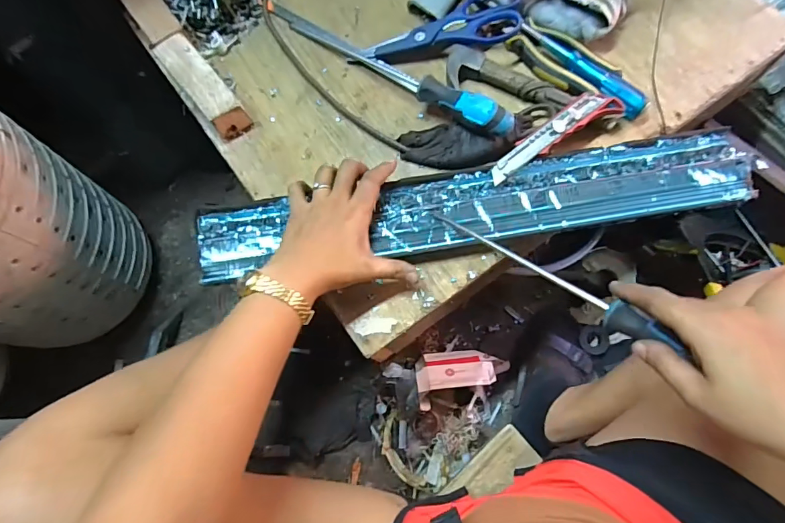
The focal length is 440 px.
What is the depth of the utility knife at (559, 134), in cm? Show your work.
Edge pixels: (490, 171), (617, 98)
True size across the line of sight ~ 15.5 cm
Size in the image = sqrt((617 - 490)**2 + (171 - 98)**2) = 146 px
Depth = focal length * true size / size in the image = 440 * 15.5 / 146 = 46.7 cm
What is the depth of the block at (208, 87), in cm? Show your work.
Edge pixels: (161, 41), (241, 136)
True size across the line of sight ~ 14.1 cm
Size in the image = sqrt((241 - 161)**2 + (136 - 41)**2) = 124 px
Depth = focal length * true size / size in the image = 440 * 14.1 / 124 = 50.0 cm
